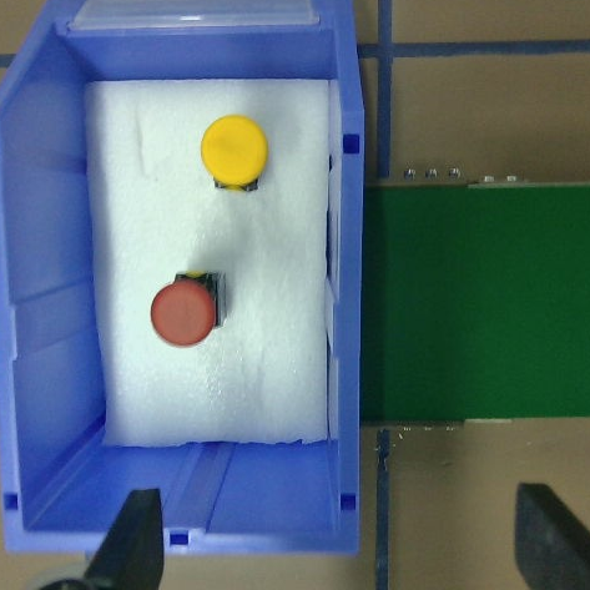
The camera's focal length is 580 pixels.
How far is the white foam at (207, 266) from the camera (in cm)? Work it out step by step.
Actual size ≈ 25.8 cm
Endpoints: (207, 80), (207, 440)
Apparent size = 440 - 80 = 360 px
Depth = focal length × actual size / apparent size = 580 × 25.8 / 360 = 41.6 cm
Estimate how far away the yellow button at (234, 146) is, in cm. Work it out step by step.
Actual size ≈ 4.0 cm
Endpoints: (234, 115), (234, 186)
Apparent size = 186 - 115 = 71 px
Depth = focal length × actual size / apparent size = 580 × 4.0 / 71 = 32.7 cm
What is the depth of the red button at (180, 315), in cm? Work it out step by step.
Actual size ≈ 3.7 cm
Endpoints: (161, 335), (206, 290)
Apparent size = √((206 - 161)² + (335 - 290)²) = 64 px
Depth = focal length × actual size / apparent size = 580 × 3.7 / 64 = 33.5 cm
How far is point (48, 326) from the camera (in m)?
0.355
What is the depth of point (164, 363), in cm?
42.2
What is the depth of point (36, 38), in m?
0.349
